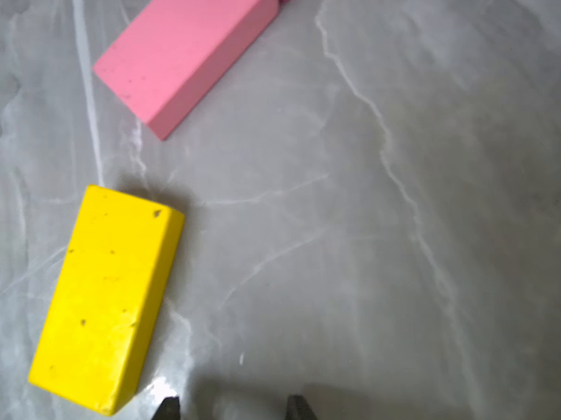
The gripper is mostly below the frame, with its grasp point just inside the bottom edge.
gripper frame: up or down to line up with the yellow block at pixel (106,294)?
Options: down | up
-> up
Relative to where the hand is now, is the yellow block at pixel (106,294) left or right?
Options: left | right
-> left
